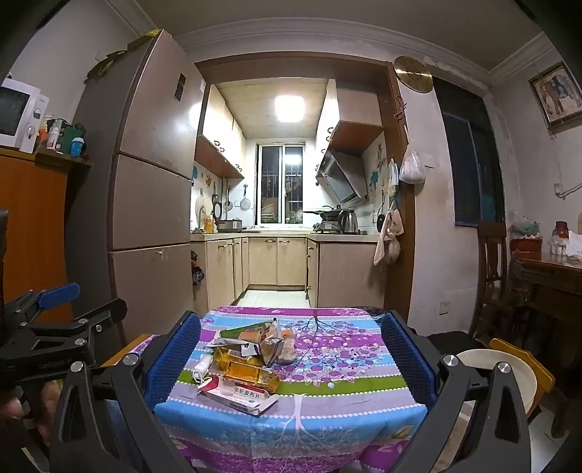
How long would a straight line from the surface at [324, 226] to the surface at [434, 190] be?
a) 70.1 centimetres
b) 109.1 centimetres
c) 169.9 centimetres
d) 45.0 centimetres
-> b) 109.1 centimetres
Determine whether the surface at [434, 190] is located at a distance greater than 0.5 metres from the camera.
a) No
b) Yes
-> b) Yes
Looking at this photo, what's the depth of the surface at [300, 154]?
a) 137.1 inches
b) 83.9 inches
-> a) 137.1 inches
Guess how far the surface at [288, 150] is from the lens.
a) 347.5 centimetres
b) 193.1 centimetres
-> a) 347.5 centimetres
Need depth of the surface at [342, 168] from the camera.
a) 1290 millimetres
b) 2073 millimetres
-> b) 2073 millimetres
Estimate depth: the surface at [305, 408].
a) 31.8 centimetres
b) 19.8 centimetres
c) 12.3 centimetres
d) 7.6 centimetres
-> a) 31.8 centimetres
